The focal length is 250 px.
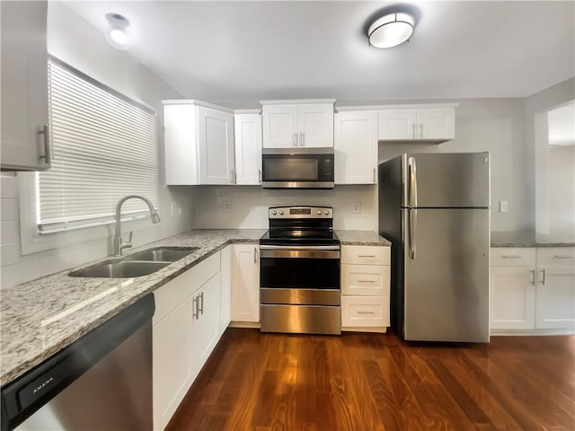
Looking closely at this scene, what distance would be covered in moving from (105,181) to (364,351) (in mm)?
2352

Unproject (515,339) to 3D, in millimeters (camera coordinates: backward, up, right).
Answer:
(-2250, -1131, 2069)

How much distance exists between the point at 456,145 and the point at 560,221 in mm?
1253

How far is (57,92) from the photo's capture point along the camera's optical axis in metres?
1.31

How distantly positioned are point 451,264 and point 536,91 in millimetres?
2147

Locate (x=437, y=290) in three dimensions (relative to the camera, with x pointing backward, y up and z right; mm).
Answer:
(-2115, -641, 1285)

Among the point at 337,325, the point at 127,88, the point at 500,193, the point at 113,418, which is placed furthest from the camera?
the point at 500,193

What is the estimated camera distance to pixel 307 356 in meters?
2.01

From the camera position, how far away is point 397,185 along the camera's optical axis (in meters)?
2.24

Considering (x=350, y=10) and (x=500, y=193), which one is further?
(x=500, y=193)

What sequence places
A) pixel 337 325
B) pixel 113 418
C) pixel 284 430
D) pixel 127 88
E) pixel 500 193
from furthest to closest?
pixel 500 193 → pixel 337 325 → pixel 127 88 → pixel 284 430 → pixel 113 418

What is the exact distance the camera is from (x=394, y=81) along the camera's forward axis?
7.74 feet

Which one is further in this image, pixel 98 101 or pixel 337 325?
pixel 337 325

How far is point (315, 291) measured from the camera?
2275 mm

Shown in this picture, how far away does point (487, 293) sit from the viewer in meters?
2.09

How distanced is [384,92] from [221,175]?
6.30ft

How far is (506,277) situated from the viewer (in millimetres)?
2238

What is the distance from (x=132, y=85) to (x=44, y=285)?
1.54 meters

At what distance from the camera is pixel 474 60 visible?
2004 mm

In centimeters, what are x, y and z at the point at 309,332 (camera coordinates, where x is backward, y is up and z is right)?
(-229, -109, 20)

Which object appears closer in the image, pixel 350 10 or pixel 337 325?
pixel 350 10

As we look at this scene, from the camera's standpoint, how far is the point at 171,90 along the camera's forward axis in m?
2.45

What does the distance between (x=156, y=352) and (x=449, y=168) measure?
2.39 meters
